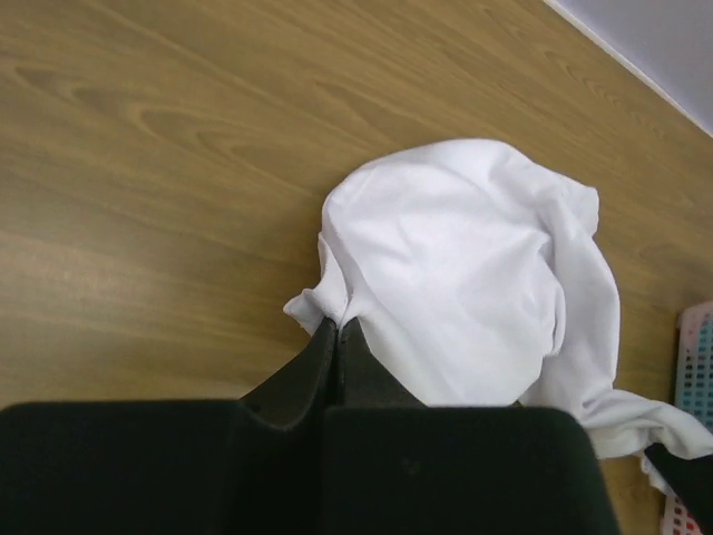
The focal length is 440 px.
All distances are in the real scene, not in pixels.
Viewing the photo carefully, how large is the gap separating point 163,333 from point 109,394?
0.042 m

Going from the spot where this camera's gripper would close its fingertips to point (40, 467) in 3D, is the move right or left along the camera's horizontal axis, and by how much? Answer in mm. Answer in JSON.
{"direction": "left", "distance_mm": 16}

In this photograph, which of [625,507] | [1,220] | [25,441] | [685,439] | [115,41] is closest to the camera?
[25,441]

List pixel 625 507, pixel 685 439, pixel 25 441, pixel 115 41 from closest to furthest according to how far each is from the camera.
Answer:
1. pixel 25 441
2. pixel 115 41
3. pixel 685 439
4. pixel 625 507

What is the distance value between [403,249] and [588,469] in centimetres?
22.1

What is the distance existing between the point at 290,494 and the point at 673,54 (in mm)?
716

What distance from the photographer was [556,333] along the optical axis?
31.7 cm

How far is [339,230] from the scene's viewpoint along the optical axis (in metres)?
0.224

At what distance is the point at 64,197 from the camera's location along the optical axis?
0.240 meters

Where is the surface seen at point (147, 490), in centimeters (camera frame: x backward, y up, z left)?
(-3.0, -1.5, 1.5)

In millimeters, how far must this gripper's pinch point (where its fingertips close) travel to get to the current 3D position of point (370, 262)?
88

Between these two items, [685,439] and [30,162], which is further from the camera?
[685,439]

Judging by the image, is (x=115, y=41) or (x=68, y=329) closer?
(x=68, y=329)

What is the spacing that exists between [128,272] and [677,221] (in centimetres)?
64.8

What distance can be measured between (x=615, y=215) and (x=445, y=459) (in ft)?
1.841

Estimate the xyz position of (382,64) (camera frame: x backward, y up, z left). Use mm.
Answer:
(-362, 174, -19)

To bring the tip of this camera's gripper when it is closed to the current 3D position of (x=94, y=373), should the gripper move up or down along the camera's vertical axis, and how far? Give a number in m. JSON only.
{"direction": "down", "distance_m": 0.037}

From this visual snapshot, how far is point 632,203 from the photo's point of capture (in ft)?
1.721

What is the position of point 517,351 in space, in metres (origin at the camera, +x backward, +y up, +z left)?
(-0.293, -0.053, -0.106)

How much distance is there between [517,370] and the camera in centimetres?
29.5

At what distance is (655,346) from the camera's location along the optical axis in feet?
1.671

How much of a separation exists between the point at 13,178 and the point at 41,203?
0.057 ft

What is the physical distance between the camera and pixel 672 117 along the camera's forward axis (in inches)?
23.82

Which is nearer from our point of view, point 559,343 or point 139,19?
point 139,19

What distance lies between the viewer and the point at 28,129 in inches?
9.28

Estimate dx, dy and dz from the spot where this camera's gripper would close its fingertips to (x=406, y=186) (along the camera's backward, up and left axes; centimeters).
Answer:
(-10.8, 6.9, -3.4)

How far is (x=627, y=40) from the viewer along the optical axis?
1.791 feet
